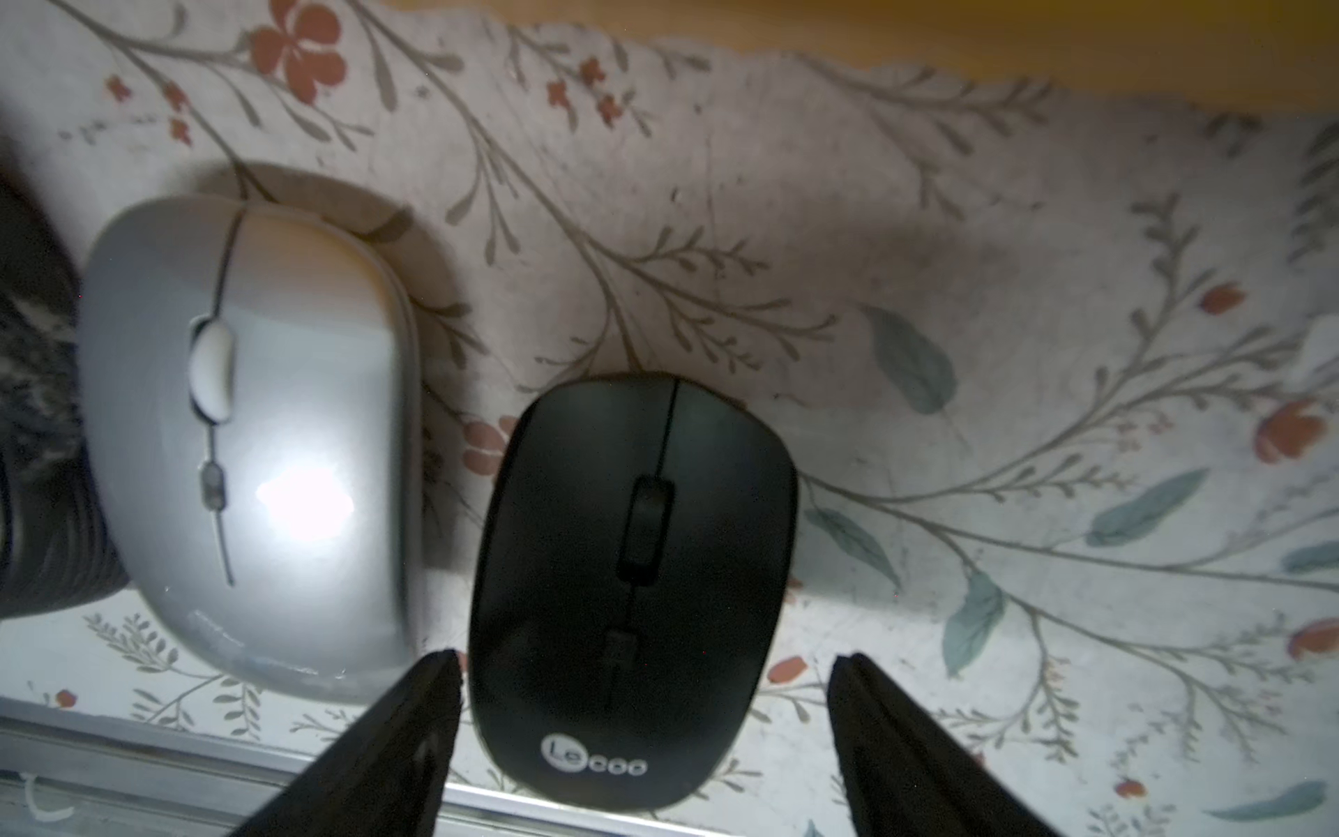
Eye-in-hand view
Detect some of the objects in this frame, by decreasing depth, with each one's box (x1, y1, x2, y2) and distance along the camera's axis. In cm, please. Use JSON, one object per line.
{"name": "black computer mouse", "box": [469, 374, 797, 810], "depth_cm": 8.4}
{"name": "silver computer mouse", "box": [77, 197, 422, 702], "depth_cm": 7.6}

